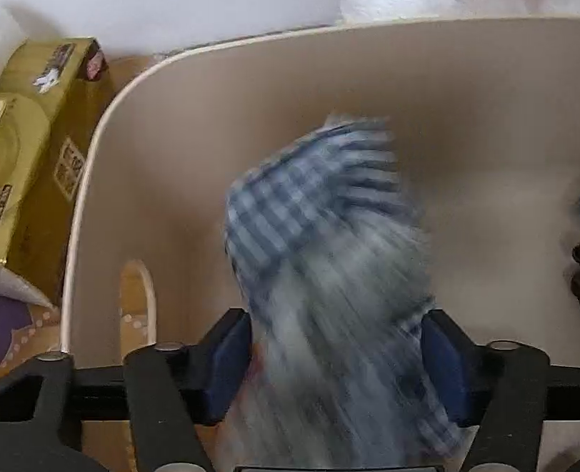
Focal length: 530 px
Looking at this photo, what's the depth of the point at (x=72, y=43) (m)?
0.265 m
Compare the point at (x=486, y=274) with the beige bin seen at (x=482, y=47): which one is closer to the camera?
the beige bin seen at (x=482, y=47)
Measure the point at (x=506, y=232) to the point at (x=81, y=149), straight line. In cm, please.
23.3 cm
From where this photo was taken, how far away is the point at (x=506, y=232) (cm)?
25.6 cm
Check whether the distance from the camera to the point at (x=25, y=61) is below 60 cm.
yes
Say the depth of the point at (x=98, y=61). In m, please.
0.277 m
